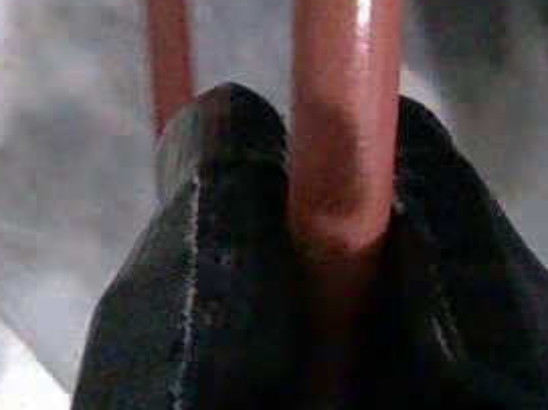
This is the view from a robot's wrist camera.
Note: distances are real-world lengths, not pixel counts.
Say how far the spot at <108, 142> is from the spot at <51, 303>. 0.159 metres
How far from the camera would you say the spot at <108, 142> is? 0.789 metres
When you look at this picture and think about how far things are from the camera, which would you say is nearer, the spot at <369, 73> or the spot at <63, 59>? The spot at <369, 73>
